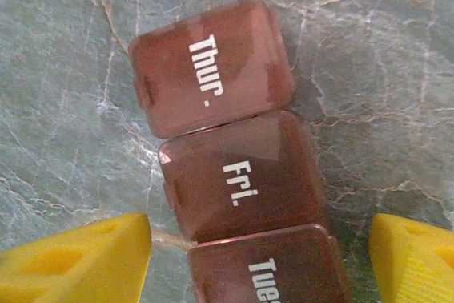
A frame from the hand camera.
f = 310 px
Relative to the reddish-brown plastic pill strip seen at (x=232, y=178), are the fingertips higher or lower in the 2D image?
Lower.
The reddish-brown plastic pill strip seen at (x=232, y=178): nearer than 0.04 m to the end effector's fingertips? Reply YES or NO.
YES.
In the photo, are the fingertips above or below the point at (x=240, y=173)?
Below.
